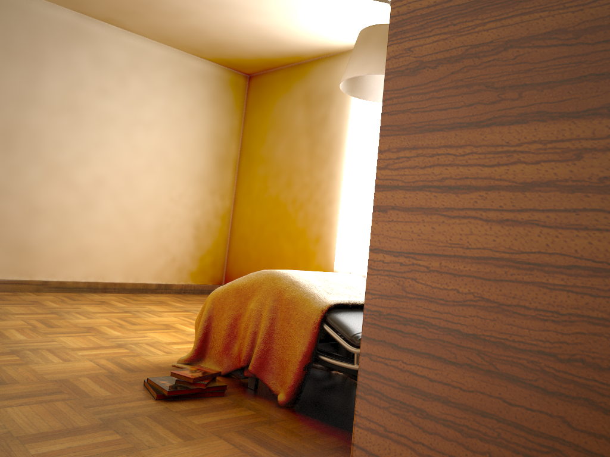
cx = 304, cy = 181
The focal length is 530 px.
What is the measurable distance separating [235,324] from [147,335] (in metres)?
1.00

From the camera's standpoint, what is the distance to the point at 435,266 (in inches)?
8.6

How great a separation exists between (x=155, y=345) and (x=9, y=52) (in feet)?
9.53

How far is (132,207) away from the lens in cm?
504

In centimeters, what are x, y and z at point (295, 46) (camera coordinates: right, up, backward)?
(-9, 128, -496)

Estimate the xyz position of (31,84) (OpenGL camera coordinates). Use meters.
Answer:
(-2.31, 0.82, -4.43)

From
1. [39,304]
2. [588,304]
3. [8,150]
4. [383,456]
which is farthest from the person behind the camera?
[8,150]

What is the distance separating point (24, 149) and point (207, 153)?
1799 mm

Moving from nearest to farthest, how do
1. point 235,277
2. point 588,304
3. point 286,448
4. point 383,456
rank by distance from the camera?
1. point 588,304
2. point 383,456
3. point 286,448
4. point 235,277

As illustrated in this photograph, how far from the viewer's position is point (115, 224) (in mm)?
4922

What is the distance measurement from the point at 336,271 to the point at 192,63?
2680mm

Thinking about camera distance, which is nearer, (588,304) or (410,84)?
(588,304)

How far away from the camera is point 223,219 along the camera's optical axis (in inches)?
227

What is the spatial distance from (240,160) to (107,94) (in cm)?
160

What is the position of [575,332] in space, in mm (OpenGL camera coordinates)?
(91, -51, -177)

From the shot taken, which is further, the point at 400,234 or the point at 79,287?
the point at 79,287

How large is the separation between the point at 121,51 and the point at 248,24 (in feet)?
4.31

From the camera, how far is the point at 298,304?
213 cm

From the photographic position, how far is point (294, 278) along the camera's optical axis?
225 cm

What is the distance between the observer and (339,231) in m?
4.54

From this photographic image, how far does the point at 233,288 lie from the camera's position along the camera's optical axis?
2450mm

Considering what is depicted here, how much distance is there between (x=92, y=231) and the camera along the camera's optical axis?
4768 mm

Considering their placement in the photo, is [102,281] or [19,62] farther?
[102,281]
